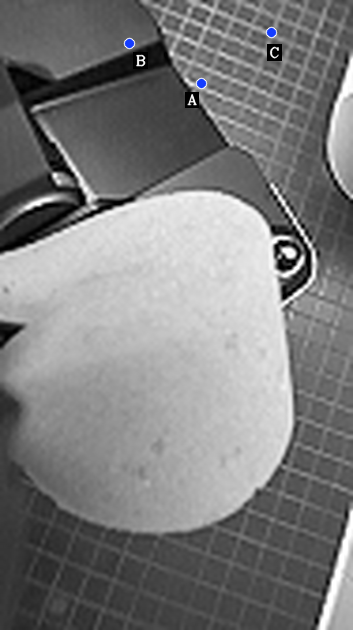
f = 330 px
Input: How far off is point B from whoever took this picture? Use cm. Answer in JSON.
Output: {"result_cm": 45.9}
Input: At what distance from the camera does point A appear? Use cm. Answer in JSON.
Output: {"result_cm": 75.1}
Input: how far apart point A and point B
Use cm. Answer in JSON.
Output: {"result_cm": 34.7}
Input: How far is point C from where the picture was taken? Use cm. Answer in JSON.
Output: {"result_cm": 77.9}
